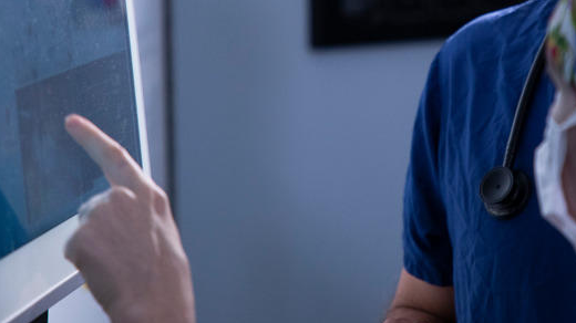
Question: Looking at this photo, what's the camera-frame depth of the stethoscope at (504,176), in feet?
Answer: 4 feet

